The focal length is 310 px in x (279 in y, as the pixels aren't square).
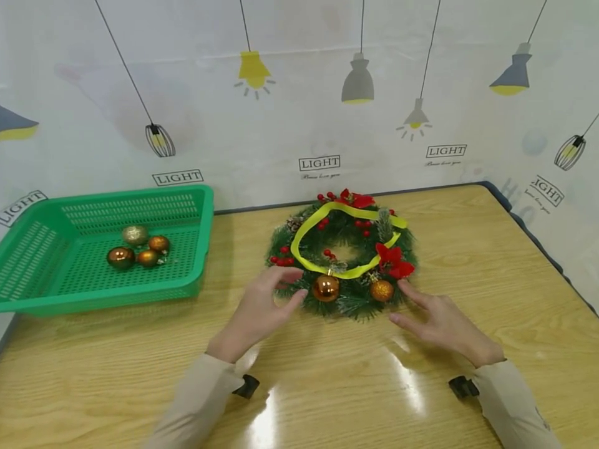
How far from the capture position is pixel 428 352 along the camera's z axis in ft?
1.594

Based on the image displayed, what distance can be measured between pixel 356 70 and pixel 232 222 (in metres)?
0.432

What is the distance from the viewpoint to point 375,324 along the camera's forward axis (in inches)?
20.81

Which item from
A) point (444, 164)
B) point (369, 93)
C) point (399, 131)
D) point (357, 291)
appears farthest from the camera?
point (444, 164)

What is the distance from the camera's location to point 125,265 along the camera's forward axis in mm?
642

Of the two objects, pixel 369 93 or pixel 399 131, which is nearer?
pixel 369 93

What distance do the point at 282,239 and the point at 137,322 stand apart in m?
0.294

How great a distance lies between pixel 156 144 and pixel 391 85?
45.8cm

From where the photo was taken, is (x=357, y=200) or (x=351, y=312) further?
(x=357, y=200)

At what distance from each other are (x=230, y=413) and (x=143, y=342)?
0.665ft

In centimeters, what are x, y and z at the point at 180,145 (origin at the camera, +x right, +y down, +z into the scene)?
(-22.4, -16.6, 62.3)

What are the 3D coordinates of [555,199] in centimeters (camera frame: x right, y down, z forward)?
(49.3, -5.4, 55.4)

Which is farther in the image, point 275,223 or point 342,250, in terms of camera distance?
point 275,223

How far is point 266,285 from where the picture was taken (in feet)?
1.421

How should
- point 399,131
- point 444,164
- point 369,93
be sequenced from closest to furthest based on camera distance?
point 369,93 < point 399,131 < point 444,164

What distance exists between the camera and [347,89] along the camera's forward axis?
583mm

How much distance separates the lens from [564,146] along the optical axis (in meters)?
0.516

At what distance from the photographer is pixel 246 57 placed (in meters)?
0.522

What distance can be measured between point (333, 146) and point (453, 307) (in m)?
0.422

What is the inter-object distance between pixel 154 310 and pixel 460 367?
1.731ft

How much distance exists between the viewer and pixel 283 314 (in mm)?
429

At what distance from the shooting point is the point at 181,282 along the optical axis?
20.74 inches

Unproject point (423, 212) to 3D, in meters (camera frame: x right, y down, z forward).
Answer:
(0.285, -0.031, 0.696)
